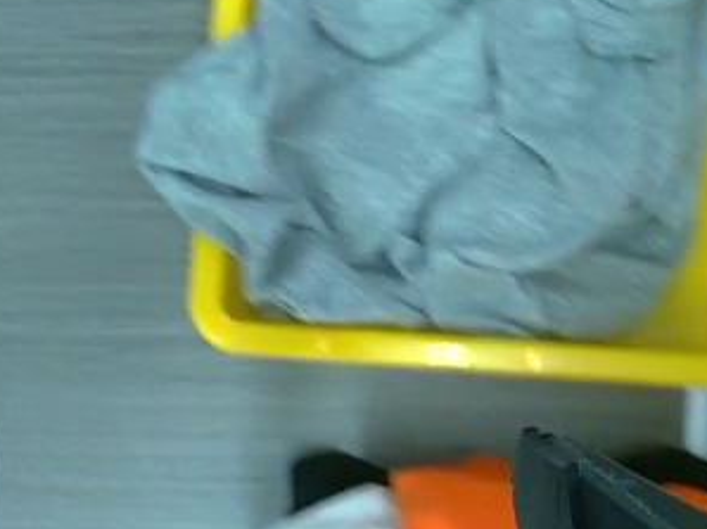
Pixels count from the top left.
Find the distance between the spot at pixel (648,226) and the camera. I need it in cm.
38.9 cm
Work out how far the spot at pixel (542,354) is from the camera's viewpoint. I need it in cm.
33.7 cm
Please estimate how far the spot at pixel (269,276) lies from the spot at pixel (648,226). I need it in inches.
6.3 in
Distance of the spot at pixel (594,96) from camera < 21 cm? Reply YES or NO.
NO
